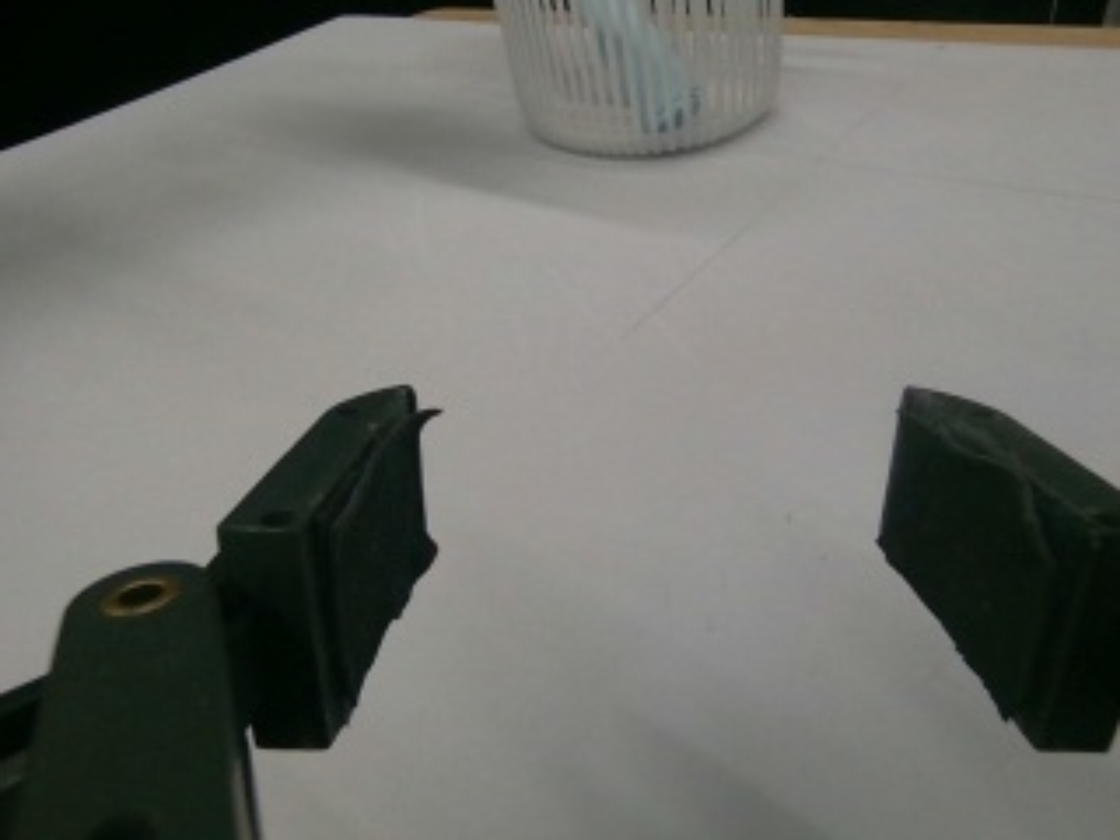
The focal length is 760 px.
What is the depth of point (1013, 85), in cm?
33.4
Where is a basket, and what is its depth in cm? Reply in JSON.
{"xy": [642, 71], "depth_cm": 30.1}
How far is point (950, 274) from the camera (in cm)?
23.3
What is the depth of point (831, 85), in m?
0.364
